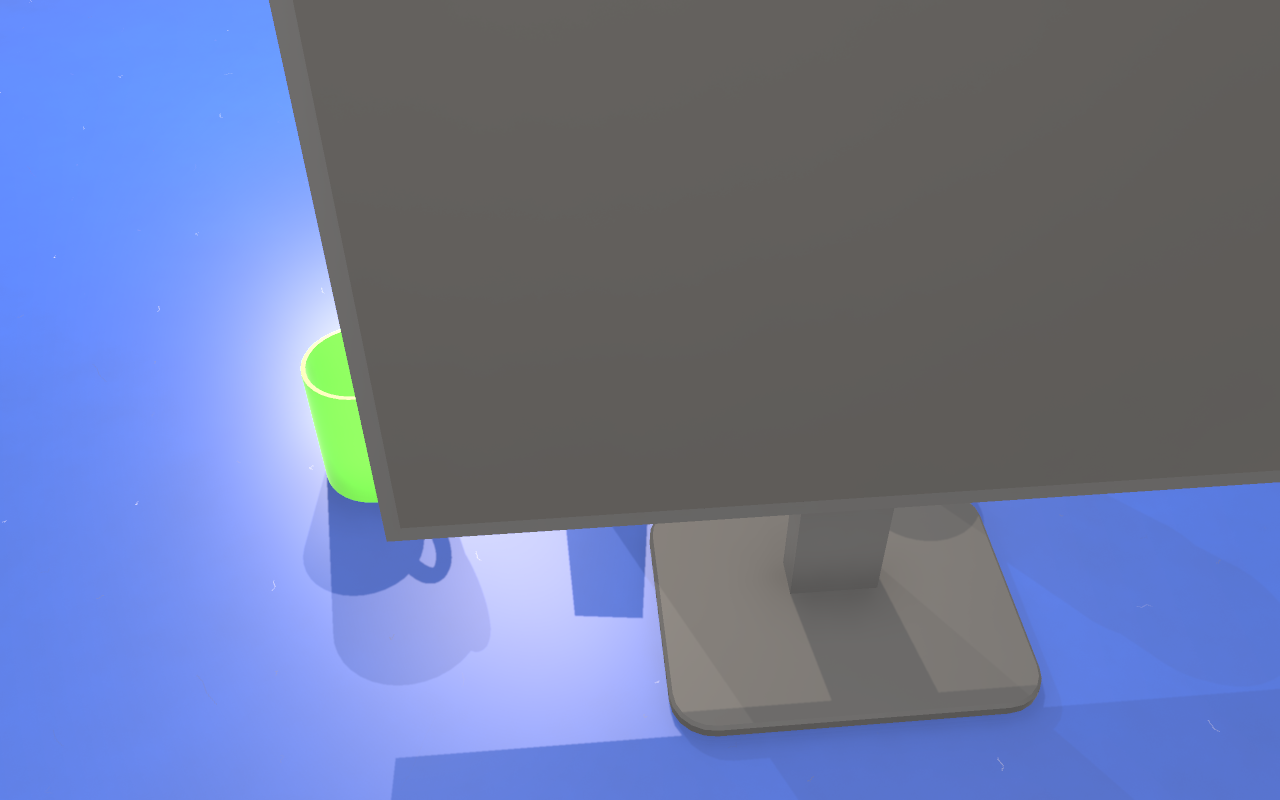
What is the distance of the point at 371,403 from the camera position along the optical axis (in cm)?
60.0

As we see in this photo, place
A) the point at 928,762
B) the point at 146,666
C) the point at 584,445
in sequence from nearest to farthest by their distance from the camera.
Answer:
the point at 584,445, the point at 928,762, the point at 146,666

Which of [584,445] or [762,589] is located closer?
[584,445]

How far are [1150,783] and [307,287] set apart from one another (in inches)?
28.03

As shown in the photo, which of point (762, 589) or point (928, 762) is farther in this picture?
point (762, 589)

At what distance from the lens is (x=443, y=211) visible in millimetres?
527

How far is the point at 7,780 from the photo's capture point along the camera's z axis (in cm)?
66.9

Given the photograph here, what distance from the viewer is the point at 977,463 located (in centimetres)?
67.0

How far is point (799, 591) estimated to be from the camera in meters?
0.751

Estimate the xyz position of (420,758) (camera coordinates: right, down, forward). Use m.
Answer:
(-0.123, 0.201, 0.679)

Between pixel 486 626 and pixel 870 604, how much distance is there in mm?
237

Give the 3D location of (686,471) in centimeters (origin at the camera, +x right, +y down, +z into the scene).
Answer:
(2.5, 3.9, 65.3)

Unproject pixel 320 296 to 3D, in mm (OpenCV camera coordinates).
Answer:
(-260, -84, 985)

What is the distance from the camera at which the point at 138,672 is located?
721 millimetres

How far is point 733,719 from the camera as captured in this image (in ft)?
2.252

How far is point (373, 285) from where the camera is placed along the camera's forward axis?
21.68 inches

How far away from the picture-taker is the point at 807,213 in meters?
0.545

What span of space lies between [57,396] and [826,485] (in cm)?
58.4

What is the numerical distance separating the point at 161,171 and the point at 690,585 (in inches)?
26.90

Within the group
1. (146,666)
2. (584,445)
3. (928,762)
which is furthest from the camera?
(146,666)

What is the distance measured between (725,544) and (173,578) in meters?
0.354

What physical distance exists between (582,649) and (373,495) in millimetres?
188
